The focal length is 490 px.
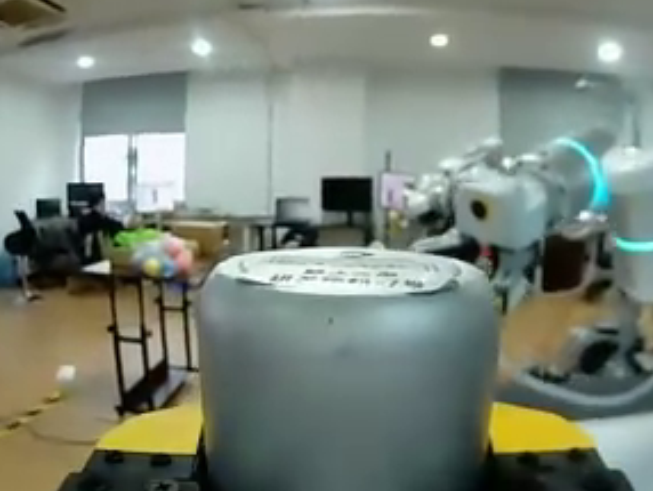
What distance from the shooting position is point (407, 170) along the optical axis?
4.575 metres

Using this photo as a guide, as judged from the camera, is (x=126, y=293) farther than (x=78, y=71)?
No

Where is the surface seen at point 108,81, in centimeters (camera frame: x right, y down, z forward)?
(-250.5, -180.5, 487.5)

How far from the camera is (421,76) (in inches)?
177.70

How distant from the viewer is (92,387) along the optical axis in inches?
94.75

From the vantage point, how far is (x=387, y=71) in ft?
14.923

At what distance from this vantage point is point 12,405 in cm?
202.6

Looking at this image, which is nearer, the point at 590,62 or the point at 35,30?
the point at 35,30

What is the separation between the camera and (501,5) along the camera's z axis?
11.216 ft

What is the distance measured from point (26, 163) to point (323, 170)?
3319mm

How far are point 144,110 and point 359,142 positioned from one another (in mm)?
2354

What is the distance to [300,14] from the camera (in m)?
3.629

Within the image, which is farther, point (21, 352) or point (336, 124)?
point (336, 124)

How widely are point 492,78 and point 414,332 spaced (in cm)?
495.4

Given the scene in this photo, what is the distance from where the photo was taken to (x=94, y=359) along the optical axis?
2.820 meters

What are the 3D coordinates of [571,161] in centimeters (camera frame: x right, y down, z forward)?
(28.6, -9.4, 50.7)

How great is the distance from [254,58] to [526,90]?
2785mm

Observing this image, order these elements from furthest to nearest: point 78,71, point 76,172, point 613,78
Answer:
point 76,172 → point 78,71 → point 613,78

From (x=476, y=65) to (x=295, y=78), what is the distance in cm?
183.5

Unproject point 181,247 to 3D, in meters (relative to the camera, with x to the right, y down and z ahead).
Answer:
(-0.656, 0.018, 2.128)

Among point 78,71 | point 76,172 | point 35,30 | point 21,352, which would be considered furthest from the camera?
point 76,172

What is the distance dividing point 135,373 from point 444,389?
2.841 m

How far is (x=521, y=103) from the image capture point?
14.451ft
